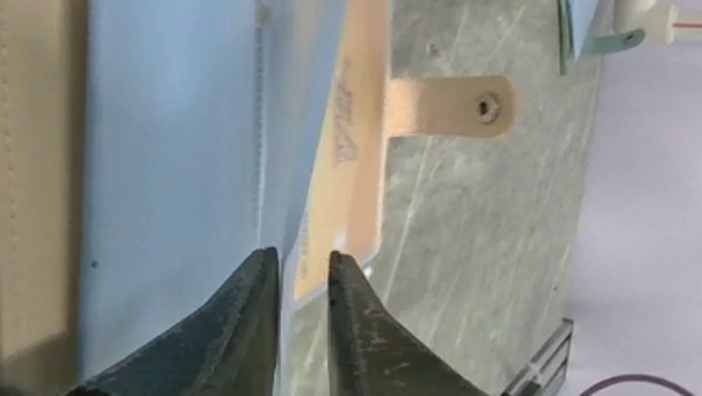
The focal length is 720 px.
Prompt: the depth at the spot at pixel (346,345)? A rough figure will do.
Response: about 4 in

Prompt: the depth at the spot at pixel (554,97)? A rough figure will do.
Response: about 21 in

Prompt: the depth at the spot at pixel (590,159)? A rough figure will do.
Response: about 31 in

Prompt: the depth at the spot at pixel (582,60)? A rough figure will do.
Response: about 24 in

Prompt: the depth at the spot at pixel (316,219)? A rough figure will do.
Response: about 8 in

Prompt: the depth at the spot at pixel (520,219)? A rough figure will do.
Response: about 20 in

